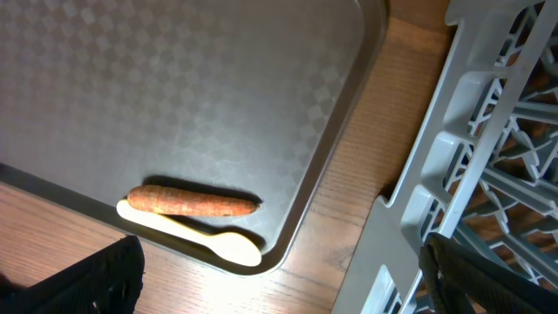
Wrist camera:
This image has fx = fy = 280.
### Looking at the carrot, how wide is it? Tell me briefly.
The carrot is approximately 0.021 m in width.

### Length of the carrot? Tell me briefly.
In real life, the carrot is about 0.118 m long.

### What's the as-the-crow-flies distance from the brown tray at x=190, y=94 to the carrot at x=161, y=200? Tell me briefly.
The straight-line distance between the brown tray at x=190, y=94 and the carrot at x=161, y=200 is 0.103 m.

